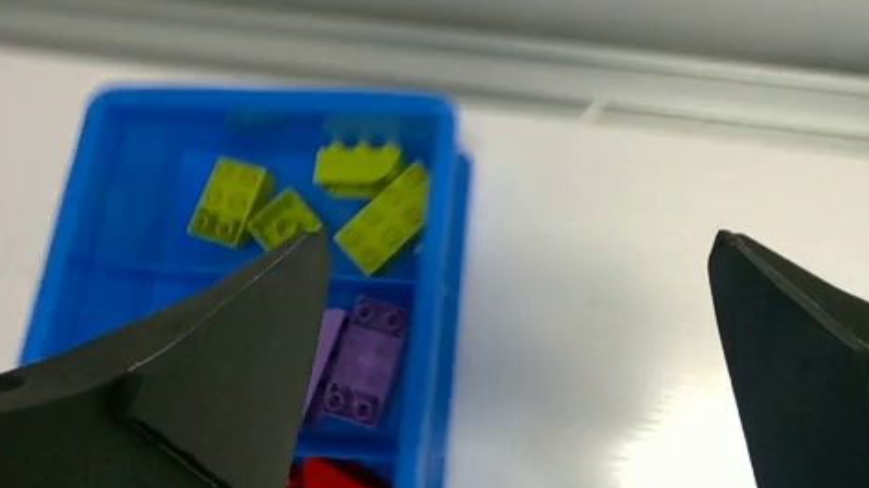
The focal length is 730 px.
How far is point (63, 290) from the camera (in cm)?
34.9
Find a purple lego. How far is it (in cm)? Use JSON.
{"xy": [361, 380], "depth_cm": 37.9}
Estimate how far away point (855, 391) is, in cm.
8.6
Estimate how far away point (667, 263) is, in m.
0.413
